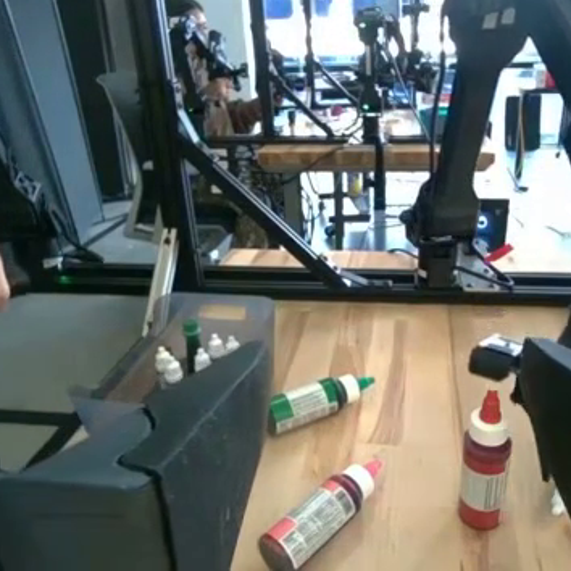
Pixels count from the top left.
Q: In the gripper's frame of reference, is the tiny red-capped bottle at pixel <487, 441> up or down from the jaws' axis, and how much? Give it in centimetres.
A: 18.2cm down.
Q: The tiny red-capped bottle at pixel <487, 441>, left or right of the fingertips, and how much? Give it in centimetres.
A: 8.0cm to the right.
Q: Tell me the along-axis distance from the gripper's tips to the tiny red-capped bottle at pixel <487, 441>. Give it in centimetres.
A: 20.7cm.
